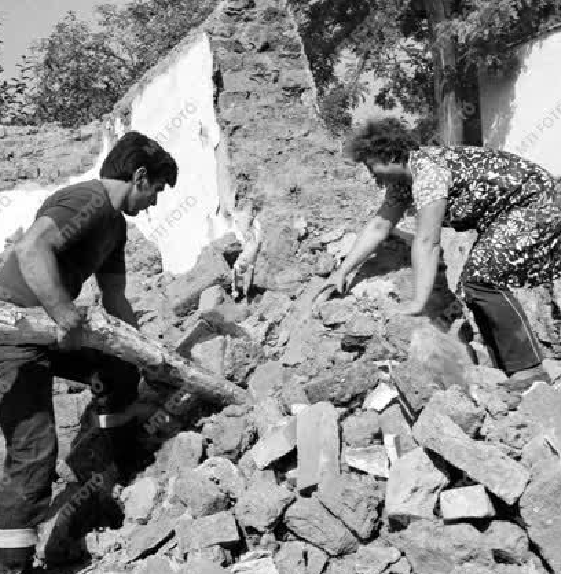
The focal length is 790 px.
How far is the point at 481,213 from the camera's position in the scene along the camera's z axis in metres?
3.62

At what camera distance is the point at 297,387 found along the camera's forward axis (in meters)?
3.52

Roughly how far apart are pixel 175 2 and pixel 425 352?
1438cm

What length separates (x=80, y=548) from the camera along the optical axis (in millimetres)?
3269

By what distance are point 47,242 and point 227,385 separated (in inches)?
47.7

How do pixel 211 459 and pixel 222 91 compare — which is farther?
pixel 222 91

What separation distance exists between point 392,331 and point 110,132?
486 centimetres

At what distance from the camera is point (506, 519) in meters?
2.79

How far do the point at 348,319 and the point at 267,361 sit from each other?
1.53 feet

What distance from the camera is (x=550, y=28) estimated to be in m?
8.65

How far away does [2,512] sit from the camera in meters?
2.85

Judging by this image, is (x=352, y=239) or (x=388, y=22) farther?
(x=388, y=22)

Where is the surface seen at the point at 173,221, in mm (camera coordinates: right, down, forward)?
(-853, -522, 6243)

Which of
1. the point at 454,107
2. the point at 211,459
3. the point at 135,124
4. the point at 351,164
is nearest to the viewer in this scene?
the point at 211,459

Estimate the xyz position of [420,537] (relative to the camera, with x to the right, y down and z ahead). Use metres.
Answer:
(0.47, 0.85, 2.72)

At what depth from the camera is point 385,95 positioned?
1164 centimetres

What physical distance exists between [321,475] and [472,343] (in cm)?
131

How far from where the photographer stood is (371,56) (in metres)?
10.9

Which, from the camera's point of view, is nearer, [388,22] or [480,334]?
[480,334]

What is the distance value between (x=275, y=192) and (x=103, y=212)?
7.10 ft

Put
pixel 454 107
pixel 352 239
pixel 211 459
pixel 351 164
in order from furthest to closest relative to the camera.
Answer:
pixel 454 107 > pixel 351 164 > pixel 352 239 > pixel 211 459

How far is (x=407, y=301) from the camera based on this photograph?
4.04 meters

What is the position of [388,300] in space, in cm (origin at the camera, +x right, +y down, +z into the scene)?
(54, 6, 401)
